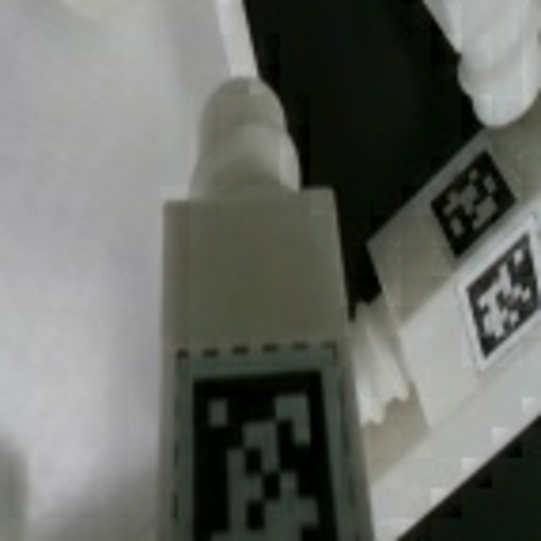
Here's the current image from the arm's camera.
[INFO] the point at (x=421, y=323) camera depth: 0.194m
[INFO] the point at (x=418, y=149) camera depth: 0.209m
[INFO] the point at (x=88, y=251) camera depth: 0.194m
